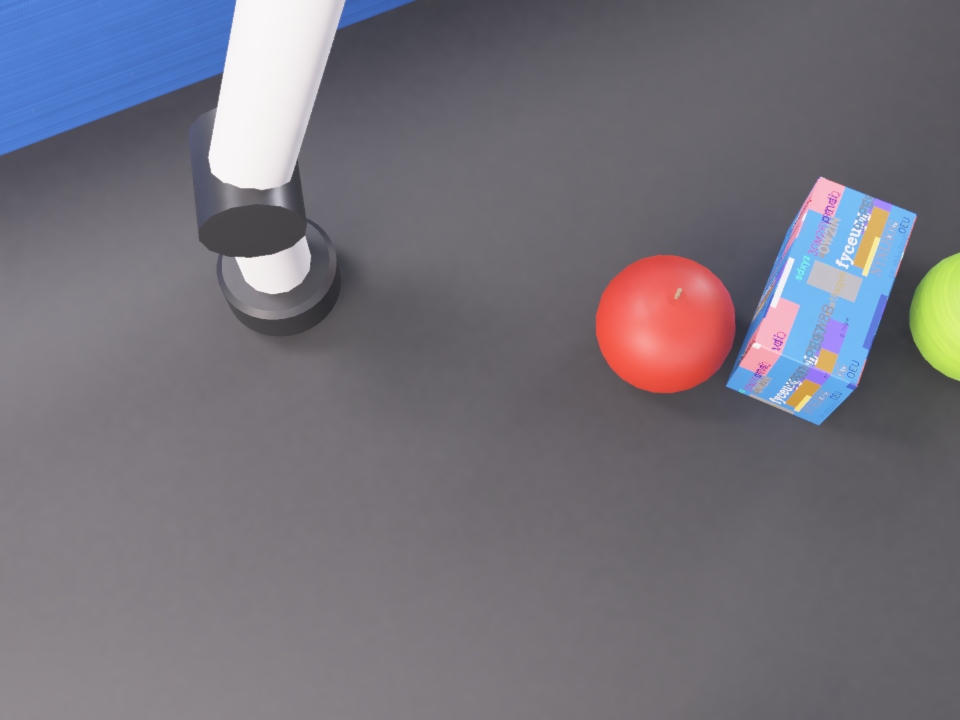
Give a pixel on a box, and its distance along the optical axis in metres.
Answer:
(823,302), 0.631 metres

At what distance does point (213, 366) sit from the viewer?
688 mm

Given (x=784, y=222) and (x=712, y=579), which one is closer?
(x=712, y=579)

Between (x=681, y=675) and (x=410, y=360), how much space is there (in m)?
0.252

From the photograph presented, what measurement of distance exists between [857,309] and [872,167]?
16.7 centimetres

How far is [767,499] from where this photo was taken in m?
0.661

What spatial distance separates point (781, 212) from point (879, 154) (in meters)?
0.087

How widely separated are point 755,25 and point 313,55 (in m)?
0.438

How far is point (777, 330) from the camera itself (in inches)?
24.56

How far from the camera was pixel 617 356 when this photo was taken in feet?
2.105

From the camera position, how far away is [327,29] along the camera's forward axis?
458mm

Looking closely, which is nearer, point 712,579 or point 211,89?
point 712,579

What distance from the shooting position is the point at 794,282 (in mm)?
635

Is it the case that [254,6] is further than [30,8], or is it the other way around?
[30,8]

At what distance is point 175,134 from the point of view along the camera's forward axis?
2.462ft

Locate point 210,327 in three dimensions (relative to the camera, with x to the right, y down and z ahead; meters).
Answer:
(-0.174, -0.021, 0.698)

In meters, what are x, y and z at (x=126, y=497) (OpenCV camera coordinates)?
(-0.215, 0.083, 0.656)

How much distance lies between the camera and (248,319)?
2.219 ft
